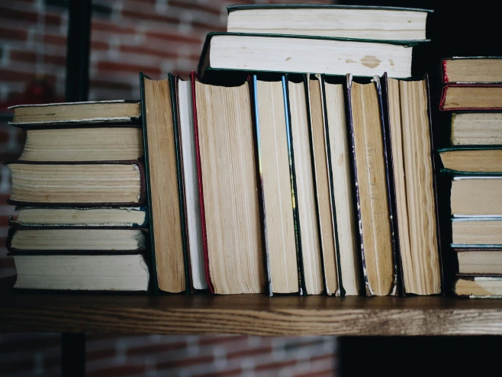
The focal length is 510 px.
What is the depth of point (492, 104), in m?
0.469
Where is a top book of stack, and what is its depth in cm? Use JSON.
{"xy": [315, 41], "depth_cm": 49.1}
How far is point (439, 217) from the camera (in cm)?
47.4
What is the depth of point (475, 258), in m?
0.458
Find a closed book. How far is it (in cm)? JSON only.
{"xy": [164, 185], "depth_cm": 47.6}
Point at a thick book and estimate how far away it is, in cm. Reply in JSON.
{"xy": [304, 54], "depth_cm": 49.0}
